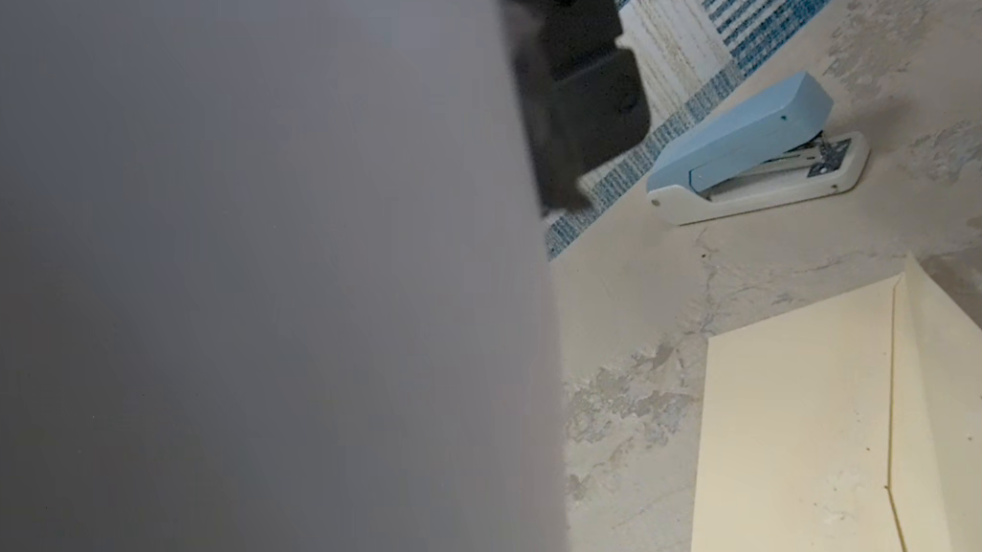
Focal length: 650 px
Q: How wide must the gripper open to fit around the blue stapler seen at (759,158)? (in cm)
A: Roughly 6.8 cm
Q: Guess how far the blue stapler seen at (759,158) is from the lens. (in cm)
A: Roughly 41.4 cm
